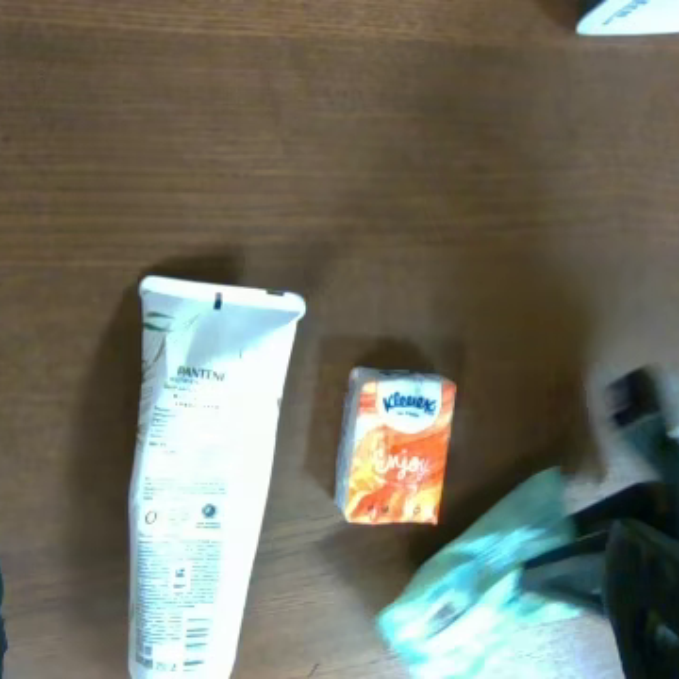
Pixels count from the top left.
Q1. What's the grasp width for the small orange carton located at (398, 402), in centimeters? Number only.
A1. 5

